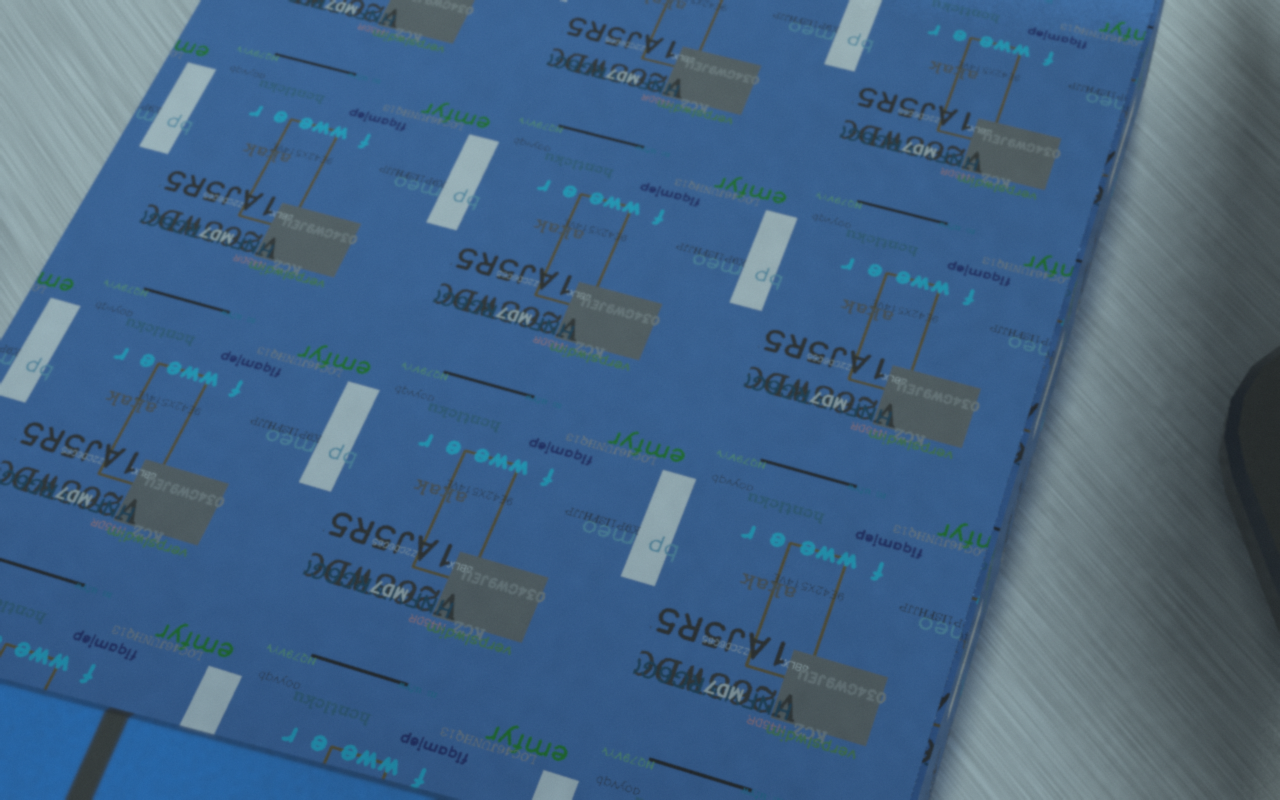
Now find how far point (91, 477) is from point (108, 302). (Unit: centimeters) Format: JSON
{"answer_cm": 3.4}
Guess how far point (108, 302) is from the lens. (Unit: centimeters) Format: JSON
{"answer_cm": 39.6}
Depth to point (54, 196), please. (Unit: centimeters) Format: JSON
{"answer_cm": 45.4}
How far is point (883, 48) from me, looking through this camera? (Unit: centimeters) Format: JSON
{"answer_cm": 42.1}
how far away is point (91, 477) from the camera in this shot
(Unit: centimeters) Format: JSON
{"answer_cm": 37.8}
